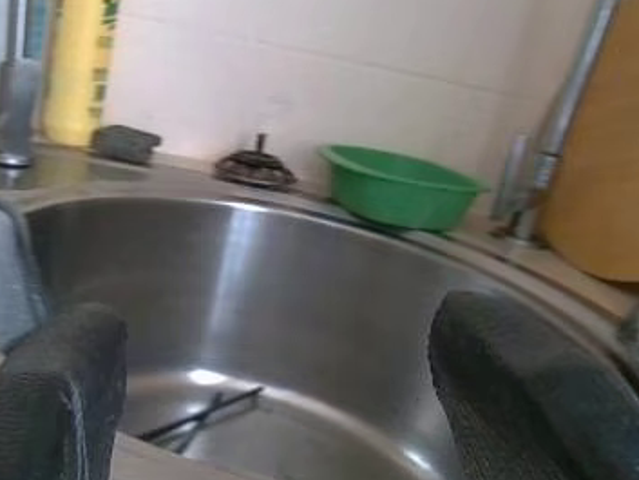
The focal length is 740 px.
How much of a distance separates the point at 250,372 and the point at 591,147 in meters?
0.338

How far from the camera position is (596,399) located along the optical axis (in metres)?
0.072

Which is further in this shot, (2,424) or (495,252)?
(495,252)

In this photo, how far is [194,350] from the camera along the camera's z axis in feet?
1.974

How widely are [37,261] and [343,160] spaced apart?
0.263 m

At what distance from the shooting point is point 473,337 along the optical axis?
3.64 inches

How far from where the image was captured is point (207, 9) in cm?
63.6

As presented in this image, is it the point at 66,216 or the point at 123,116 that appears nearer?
the point at 66,216

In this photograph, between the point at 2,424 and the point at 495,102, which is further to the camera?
the point at 495,102

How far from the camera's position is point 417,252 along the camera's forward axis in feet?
1.931

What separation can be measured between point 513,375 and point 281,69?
2.008 feet

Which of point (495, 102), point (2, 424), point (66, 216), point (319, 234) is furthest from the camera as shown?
point (495, 102)

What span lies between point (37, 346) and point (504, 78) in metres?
0.680

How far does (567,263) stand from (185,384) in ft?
1.082

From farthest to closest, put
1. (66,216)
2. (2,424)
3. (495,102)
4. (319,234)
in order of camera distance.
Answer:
(495,102) > (319,234) > (66,216) > (2,424)

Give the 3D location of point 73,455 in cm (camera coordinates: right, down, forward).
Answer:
(-2.3, 2.0, 6.5)

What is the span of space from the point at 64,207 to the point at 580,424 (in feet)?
1.553

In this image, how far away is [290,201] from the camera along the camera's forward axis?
2.036 feet

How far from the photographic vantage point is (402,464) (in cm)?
56.1

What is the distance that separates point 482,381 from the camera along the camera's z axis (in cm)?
8.8

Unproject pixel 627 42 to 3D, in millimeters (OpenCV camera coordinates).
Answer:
(251, -163, 656)

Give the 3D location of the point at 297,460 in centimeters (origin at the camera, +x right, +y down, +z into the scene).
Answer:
(-1.8, 17.5, 57.9)

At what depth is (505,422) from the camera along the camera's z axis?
8.1 cm
